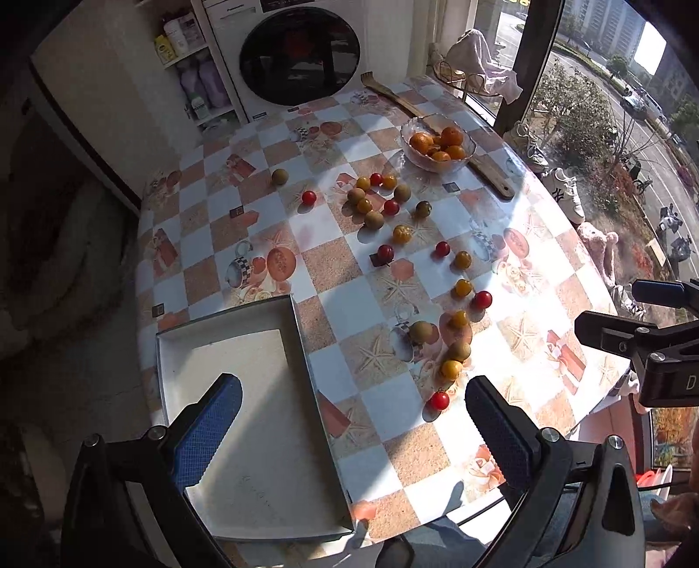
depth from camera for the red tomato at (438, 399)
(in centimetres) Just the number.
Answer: 27.6
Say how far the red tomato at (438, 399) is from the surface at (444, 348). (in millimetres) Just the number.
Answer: 64
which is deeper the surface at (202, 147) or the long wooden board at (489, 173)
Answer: surface at (202, 147)
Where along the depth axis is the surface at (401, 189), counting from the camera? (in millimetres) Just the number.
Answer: 363
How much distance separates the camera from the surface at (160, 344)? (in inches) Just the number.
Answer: 11.9
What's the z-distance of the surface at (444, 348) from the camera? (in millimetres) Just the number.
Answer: 310
